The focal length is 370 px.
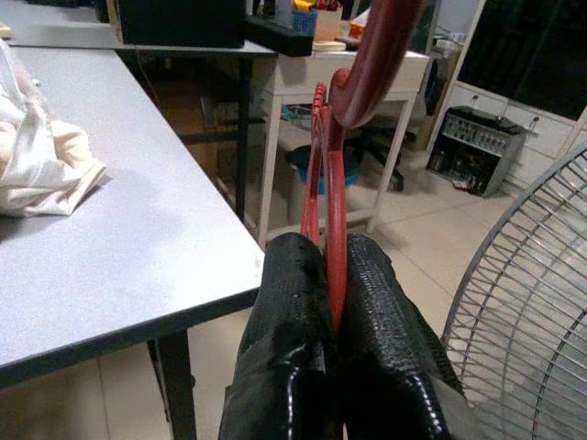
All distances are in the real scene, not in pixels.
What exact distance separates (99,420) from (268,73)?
3.213 feet

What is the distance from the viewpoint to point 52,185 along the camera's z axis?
29.7cm

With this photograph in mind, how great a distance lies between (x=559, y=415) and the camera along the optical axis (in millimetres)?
206

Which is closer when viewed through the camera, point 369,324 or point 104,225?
point 369,324

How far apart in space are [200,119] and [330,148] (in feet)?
3.540

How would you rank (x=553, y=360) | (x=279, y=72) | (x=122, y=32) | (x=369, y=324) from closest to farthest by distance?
(x=369, y=324), (x=553, y=360), (x=122, y=32), (x=279, y=72)

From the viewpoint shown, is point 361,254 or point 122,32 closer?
point 361,254

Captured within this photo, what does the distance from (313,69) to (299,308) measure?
1.103 meters

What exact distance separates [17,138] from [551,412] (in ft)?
1.312

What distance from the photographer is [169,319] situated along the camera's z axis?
0.748ft

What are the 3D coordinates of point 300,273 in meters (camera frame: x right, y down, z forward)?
(0.001, 0.011, 0.067)

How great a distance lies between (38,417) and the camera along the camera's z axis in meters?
0.860

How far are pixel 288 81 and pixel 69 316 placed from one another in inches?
37.78

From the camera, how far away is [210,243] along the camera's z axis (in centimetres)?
28.9

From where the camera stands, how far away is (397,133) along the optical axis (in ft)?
4.504

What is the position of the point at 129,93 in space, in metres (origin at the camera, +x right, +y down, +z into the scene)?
(-0.251, -0.189, 0.570)

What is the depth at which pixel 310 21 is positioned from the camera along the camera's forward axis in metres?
1.054

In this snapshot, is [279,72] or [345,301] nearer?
[345,301]

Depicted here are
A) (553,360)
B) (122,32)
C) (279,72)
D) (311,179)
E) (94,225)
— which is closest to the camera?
(311,179)

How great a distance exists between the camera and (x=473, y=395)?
24.3 centimetres

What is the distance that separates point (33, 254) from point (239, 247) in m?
0.140

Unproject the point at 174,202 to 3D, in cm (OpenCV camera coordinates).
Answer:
(-10.4, -1.2, 32.7)

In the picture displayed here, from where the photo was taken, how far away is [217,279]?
0.841 ft
